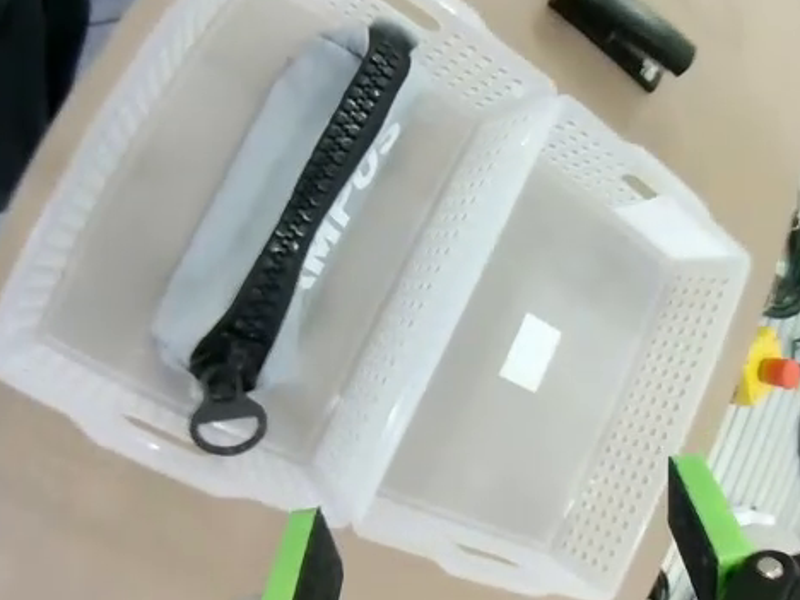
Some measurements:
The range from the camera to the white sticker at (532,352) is 450 millimeters.
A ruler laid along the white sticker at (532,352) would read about 49 millimeters.
